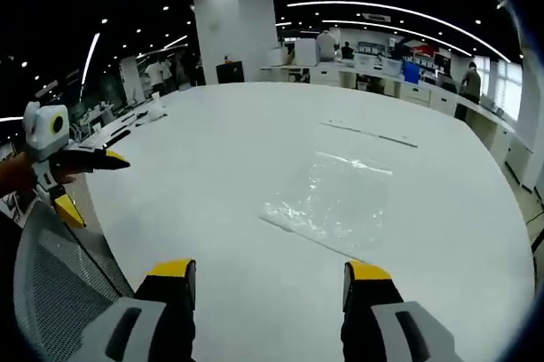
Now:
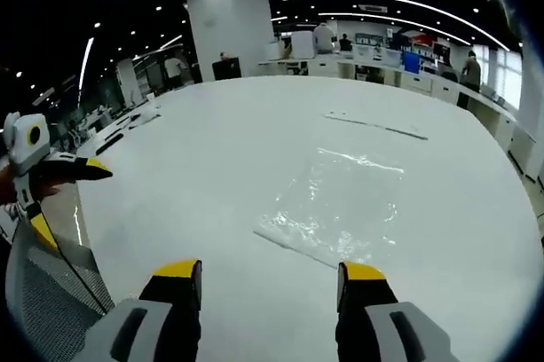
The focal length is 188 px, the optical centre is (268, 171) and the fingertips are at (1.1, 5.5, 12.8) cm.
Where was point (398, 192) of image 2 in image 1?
[390, 195]
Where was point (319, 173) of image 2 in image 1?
[316, 173]
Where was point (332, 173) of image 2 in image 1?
[328, 173]
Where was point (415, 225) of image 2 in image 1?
[403, 221]
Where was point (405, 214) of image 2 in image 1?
[394, 211]
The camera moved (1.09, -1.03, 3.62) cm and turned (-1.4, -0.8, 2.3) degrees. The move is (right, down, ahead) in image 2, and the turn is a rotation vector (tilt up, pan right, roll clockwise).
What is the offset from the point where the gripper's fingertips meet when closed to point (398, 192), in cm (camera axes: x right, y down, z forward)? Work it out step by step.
Match in image 1: (390, 195)
Lens distortion: too large to triangulate
Depth by eye ≈ 23.2 cm
Right of the camera ≈ 19.7 cm
Down from the camera ≈ 3.2 cm
From the fingertips = (right, down, depth) - fingertips = (19.7, 3.2, 23.2) - (1.1, 5.5, 12.8) = (18.6, -2.3, 10.4) cm
Would closing now pinch that exact spot? no
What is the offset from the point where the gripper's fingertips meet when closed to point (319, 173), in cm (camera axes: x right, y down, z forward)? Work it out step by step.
Match in image 1: (316, 173)
Lens distortion: small
Corrected for the turn = (316, 173) rotated by (1.4, 0.8, -2.3) degrees = (319, 166)
Shift in y = 166 - 173 = -7 px, too small to triangulate
Depth by eye ≈ 29.2 cm
Right of the camera ≈ 8.1 cm
Down from the camera ≈ 0.3 cm
From the fingertips = (right, down, depth) - fingertips = (8.1, 0.3, 29.2) - (1.1, 5.5, 12.8) = (7.0, -5.2, 16.4) cm
Would closing now pinch that exact spot? no
